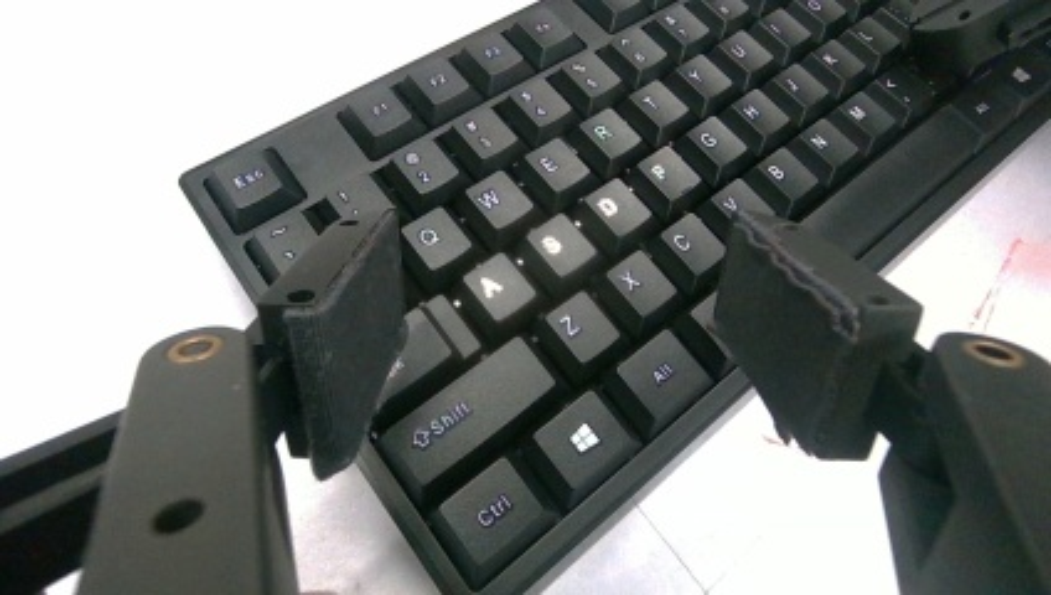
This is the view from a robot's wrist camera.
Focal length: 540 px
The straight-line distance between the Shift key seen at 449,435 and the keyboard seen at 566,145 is 3in.
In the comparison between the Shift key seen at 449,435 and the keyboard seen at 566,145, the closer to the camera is the Shift key.
